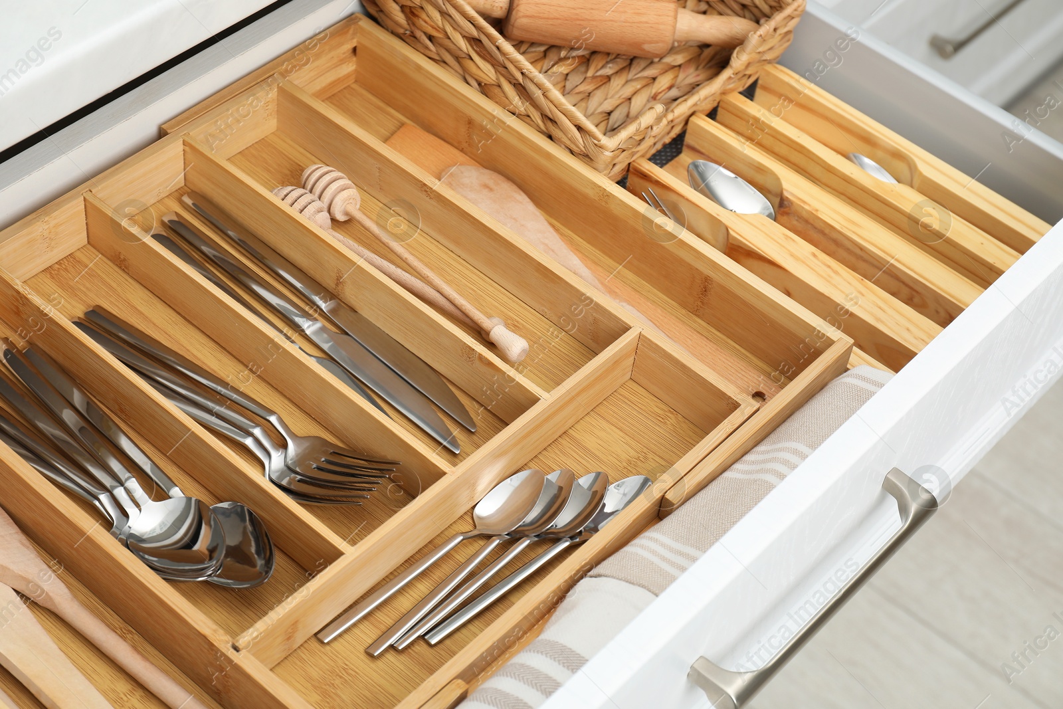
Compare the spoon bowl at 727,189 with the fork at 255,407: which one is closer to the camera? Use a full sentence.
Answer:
Looking at the spoon bowl at 727,189 and the fork at 255,407, the camera sits closer to the fork.
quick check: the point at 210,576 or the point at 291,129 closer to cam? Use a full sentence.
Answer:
Comparing how far the point at 210,576 and the point at 291,129 are from the camera, the nearer is the point at 210,576.
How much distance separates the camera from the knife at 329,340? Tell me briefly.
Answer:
The scene depth at the knife at 329,340 is 0.812 m.
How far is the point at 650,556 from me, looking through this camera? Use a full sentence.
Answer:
Along the camera's viewing axis, the point at 650,556 is 0.720 m out.
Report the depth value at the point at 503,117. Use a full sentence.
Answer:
The z-distance from the camera to the point at 503,117 is 0.885 m.
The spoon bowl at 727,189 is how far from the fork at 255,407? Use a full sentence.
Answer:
The direct distance between the fork at 255,407 and the spoon bowl at 727,189 works out to 0.308 m.
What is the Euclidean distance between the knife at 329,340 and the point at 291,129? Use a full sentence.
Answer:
The Euclidean distance from the knife at 329,340 to the point at 291,129 measures 0.161 m.
